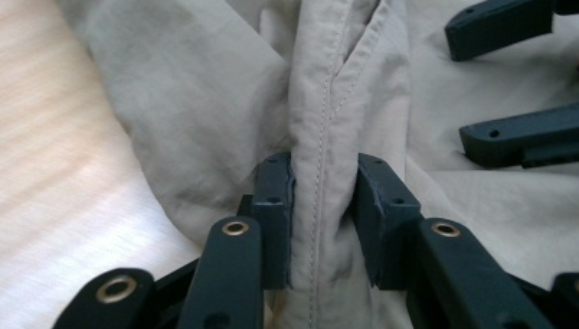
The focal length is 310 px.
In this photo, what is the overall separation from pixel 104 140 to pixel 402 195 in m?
0.115

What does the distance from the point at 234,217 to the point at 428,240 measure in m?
0.042

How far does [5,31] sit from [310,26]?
0.472ft

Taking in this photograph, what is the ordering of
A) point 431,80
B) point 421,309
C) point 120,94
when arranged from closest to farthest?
1. point 421,309
2. point 120,94
3. point 431,80

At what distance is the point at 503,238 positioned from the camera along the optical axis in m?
0.109

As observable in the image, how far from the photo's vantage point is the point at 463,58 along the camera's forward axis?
15.5 cm

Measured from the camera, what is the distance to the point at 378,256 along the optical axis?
0.075 m

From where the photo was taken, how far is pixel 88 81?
5.37 inches

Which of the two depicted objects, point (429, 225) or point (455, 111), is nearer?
point (429, 225)

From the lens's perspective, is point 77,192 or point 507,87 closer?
point 77,192

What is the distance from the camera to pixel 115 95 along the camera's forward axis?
0.105 metres

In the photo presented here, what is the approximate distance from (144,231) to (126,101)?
0.044m

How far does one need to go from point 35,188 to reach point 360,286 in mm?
120

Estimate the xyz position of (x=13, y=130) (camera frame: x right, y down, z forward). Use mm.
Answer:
(-108, -13, 122)

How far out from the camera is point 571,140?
0.106 metres

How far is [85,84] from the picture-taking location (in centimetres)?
13.6

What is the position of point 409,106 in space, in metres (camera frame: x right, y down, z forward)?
(0.054, -0.026, 0.141)

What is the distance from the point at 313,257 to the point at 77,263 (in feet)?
0.275

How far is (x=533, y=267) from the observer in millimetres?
103

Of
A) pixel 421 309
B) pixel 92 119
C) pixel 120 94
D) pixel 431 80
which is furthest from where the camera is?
pixel 431 80

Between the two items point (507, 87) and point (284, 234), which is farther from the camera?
point (507, 87)

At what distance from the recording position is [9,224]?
0.358 feet

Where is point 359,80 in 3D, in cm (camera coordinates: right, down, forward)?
(2.1, -2.6, 9.5)
